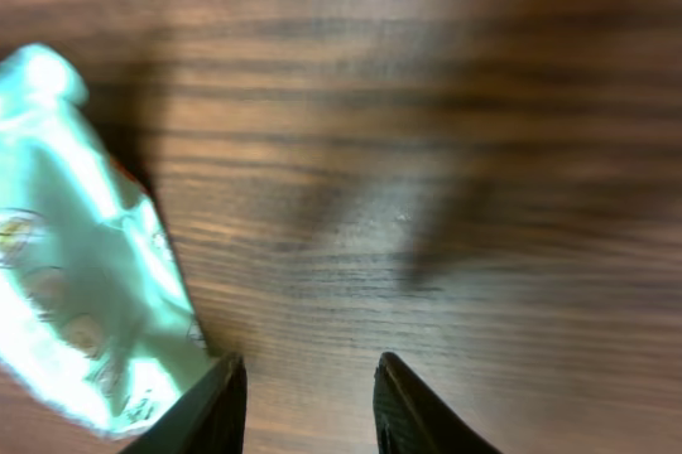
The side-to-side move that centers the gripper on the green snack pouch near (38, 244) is 2.7 inches to the left.
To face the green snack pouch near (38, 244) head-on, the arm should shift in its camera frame up.
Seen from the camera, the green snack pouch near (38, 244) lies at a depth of 4.0 inches.
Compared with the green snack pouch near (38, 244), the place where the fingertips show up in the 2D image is lower.
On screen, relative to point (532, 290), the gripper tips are lower.
